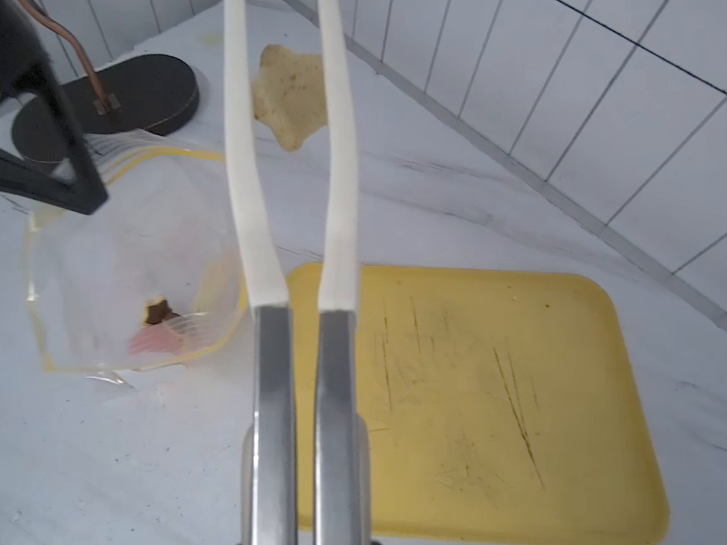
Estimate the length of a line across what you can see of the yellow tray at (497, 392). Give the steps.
Actual size ≈ 22.9 cm
Edge pixels: (507, 542), (519, 273)
Size in the image = √((519 - 507)² + (542 - 273)²) = 269 px
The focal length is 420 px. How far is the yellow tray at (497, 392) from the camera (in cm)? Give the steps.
Distance from the camera = focal length · actual size / size in the image = 420 · 22.9 / 269 = 35.8 cm
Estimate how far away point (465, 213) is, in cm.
45.2
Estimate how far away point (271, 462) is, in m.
0.075
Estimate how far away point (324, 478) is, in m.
0.074
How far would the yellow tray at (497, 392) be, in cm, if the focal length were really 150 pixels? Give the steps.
Distance from the camera = focal length · actual size / size in the image = 150 · 22.9 / 269 = 12.8 cm
